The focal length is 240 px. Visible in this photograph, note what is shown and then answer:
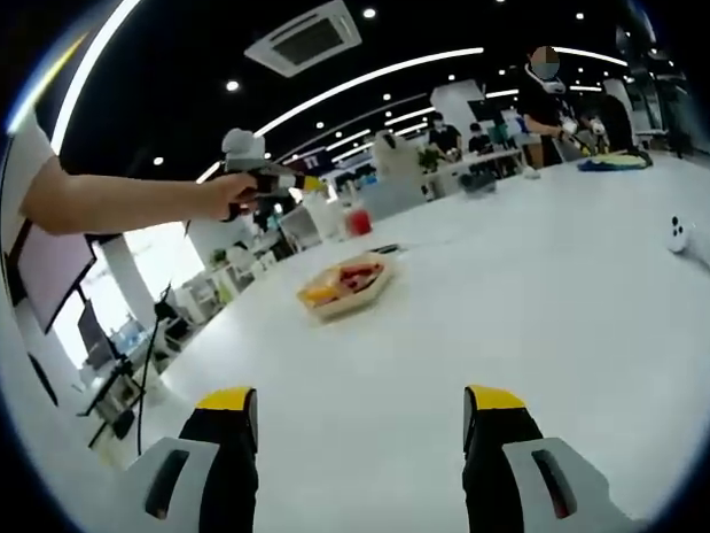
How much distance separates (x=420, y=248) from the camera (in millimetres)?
560

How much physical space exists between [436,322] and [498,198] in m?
0.611

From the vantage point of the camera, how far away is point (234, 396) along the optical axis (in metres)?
0.086

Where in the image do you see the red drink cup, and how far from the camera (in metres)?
[358,222], 0.945 metres

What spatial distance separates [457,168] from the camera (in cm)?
247.6

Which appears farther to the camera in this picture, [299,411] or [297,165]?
[297,165]

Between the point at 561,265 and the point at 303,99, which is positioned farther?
the point at 303,99

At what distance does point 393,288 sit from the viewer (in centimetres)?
42.9

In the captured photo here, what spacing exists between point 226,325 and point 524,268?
76.7cm

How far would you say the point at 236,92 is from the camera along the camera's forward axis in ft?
7.620

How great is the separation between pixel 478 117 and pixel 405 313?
3.780 meters

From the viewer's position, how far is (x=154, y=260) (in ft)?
12.193

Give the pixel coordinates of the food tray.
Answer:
[340,287]

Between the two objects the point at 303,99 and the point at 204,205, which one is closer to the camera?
the point at 204,205

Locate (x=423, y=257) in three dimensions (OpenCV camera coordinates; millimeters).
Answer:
(144, -19, 498)

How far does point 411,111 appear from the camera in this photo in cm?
511.6

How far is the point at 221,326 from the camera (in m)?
0.670

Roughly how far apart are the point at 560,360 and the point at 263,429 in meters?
0.325

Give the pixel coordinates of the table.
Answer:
[586, 337]

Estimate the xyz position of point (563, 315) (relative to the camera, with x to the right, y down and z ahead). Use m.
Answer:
(0.224, 0.050, 0.186)
